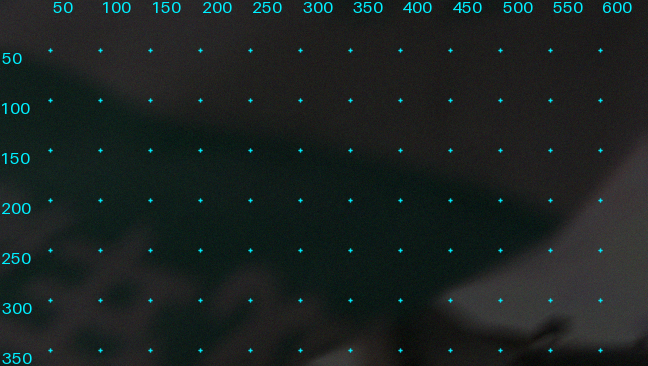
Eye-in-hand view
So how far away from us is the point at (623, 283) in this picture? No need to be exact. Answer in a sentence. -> The point at (623, 283) appears at a camera distance of 560 millimetres.
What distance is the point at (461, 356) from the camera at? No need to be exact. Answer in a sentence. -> The point at (461, 356) appears at a camera distance of 71 millimetres.
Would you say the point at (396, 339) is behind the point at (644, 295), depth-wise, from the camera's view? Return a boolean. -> False
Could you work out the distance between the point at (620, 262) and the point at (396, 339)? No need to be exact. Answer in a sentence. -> Taking depth into account, the point at (620, 262) and the point at (396, 339) are 520 millimetres apart.
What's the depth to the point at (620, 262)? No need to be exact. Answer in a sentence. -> The depth of the point at (620, 262) is 528 millimetres.
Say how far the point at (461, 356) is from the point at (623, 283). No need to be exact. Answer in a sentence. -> The distance separating the point at (461, 356) and the point at (623, 283) is roughly 569 millimetres.
